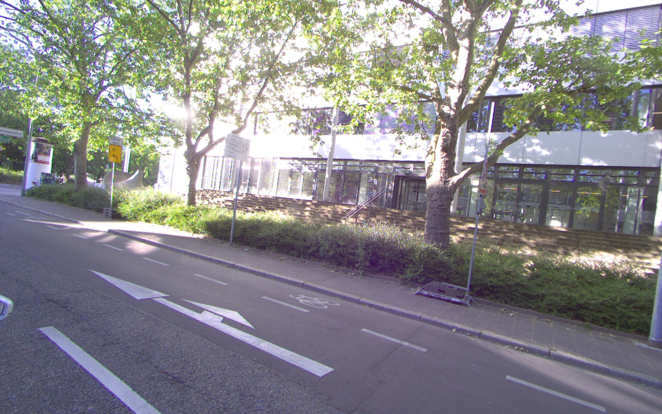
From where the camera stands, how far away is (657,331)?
226 inches

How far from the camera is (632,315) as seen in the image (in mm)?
6187

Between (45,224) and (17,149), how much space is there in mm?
51488

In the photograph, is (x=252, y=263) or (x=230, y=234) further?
(x=230, y=234)

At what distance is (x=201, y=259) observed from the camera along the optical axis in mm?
9206

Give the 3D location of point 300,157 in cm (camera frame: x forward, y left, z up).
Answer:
(2648, 252, 438)

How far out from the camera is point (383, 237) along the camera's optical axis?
9032 millimetres

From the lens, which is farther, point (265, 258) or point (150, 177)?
point (150, 177)

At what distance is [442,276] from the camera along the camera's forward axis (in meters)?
7.90

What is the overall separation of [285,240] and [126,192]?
378 inches

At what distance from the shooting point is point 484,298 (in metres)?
7.54

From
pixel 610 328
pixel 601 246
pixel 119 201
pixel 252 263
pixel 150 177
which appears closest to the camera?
pixel 610 328

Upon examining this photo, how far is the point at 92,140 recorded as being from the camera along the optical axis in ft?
67.7

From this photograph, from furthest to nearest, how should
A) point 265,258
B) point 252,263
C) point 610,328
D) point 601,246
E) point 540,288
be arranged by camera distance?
point 601,246 > point 265,258 > point 252,263 > point 540,288 > point 610,328

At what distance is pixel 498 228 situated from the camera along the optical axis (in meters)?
14.6

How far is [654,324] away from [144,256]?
10.5 metres

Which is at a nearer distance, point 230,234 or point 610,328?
point 610,328

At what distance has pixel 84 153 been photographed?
1914 cm

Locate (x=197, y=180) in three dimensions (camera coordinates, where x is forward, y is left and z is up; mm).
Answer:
(14160, 5633, 1420)

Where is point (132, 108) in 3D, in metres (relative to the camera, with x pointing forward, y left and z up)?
(21.01, 12.32, 6.39)

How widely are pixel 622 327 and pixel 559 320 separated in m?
0.99

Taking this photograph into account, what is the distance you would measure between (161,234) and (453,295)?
10.1 m

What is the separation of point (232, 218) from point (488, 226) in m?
10.7
